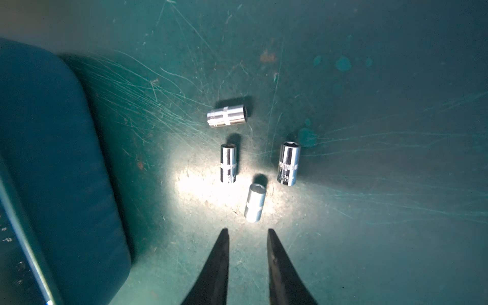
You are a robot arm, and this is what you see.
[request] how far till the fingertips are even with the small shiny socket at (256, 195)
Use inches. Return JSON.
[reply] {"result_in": 1.2}
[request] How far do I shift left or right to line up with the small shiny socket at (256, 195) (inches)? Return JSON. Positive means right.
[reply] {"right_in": 0.3}
